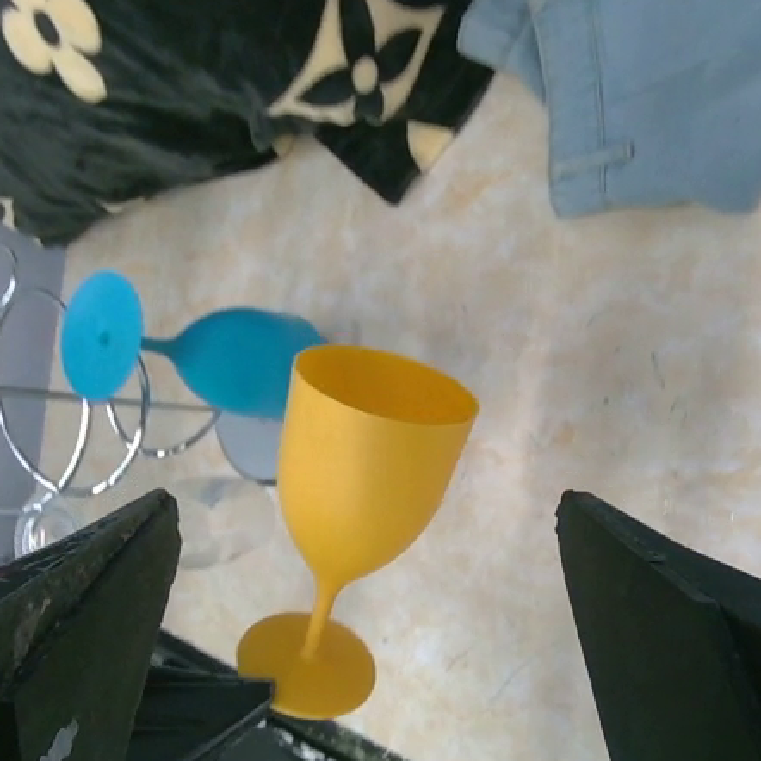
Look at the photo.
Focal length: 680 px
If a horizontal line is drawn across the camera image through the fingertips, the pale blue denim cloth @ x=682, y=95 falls above it.
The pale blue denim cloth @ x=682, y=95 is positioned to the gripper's right.
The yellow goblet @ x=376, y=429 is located 0.107 m from the end effector's fingertips.
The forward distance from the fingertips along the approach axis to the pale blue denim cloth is 0.337 m.
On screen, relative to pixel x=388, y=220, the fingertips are lower.
